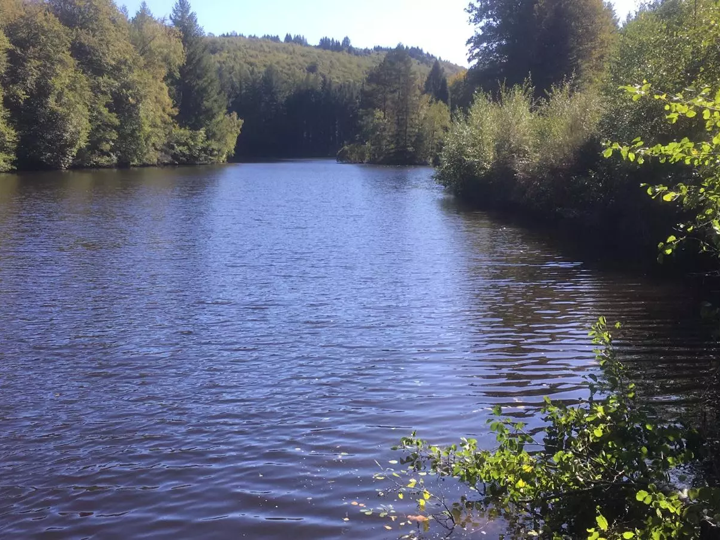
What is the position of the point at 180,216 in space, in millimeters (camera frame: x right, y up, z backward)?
(-7969, 2371, -29778)

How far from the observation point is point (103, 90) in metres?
66.8

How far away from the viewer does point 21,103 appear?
57302 millimetres

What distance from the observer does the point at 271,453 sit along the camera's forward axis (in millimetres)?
7332

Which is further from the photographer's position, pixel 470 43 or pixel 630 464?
pixel 470 43

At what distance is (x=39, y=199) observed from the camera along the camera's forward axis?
34513 mm

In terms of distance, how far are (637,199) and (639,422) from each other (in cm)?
1799

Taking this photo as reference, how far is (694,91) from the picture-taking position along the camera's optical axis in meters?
5.57

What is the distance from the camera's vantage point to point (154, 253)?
20.4 m

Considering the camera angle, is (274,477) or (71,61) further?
(71,61)

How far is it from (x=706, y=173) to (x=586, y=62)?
45.8 metres

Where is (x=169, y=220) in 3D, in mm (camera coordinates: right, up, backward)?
(-8032, 2070, -28192)

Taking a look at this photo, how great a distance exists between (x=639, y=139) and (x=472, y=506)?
11.2 ft

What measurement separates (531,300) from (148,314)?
812cm

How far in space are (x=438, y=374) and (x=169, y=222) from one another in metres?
20.2

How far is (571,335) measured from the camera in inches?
481

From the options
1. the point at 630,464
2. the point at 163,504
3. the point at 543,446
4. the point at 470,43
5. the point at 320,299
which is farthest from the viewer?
the point at 470,43

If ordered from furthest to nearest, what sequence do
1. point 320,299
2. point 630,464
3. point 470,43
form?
point 470,43
point 320,299
point 630,464

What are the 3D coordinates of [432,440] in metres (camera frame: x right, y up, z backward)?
(0.80, -1.90, -7.65)

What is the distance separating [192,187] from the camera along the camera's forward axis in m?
47.0

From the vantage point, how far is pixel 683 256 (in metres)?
17.9

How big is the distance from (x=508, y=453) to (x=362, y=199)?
34422mm

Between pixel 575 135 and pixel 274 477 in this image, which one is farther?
pixel 575 135
